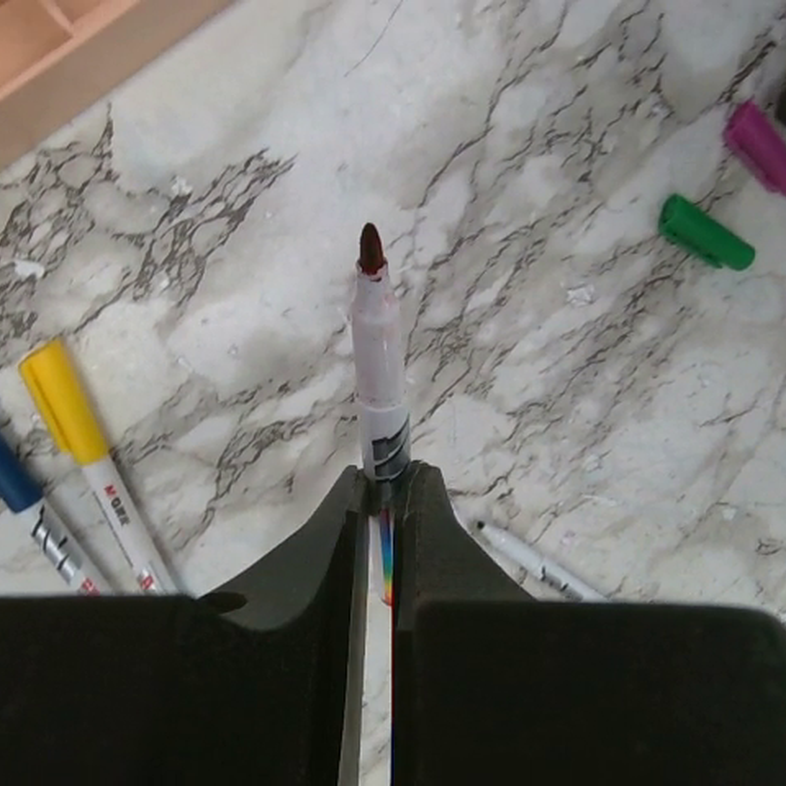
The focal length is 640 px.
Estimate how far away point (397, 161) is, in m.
0.221
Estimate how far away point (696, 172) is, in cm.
24.3
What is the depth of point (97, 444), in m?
0.215
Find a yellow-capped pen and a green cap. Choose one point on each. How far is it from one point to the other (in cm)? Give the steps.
Yellow-capped pen: pixel (48, 372), depth ~ 20.5 cm
Green cap: pixel (685, 225), depth ~ 23.7 cm
Difference in the image plane ~ 22.5 cm
Depth difference = 23.7 - 20.5 = 3.2 cm
Straight-line distance = sqrt(difference in the image plane**2 + depth difference**2) = sqrt(22.5**2 + 3.2**2) = 22.7 cm
